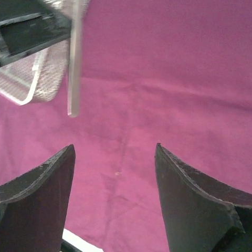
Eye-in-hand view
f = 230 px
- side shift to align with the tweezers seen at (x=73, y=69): 37 millimetres left
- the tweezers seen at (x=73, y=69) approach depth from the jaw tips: 88 millimetres
